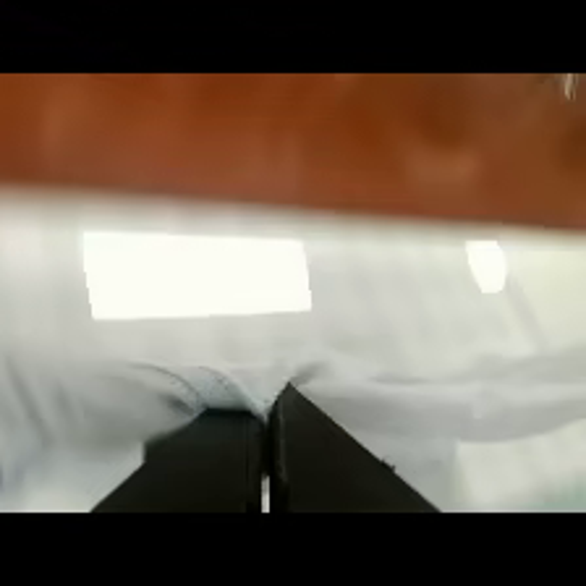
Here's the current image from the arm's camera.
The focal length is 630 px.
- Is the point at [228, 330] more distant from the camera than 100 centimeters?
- No
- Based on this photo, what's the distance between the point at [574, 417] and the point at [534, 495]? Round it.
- I get 19 centimeters.
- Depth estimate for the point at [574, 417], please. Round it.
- Roughly 90 centimeters.
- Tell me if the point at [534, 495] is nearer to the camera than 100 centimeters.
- Yes
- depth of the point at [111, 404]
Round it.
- I'd say 59 centimeters.
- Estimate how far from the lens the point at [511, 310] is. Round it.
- It's 95 centimeters away.
